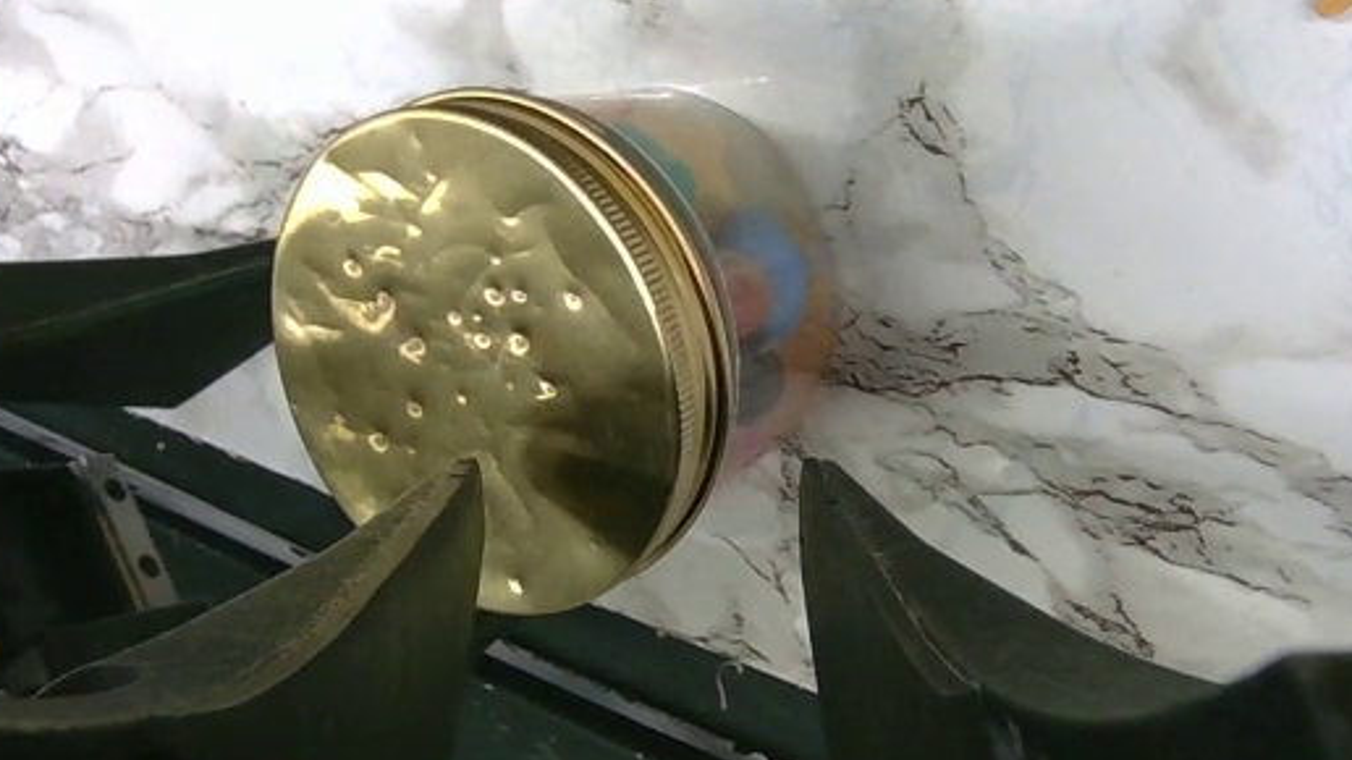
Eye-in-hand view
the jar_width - 0.101 meters
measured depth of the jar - 0.144 meters
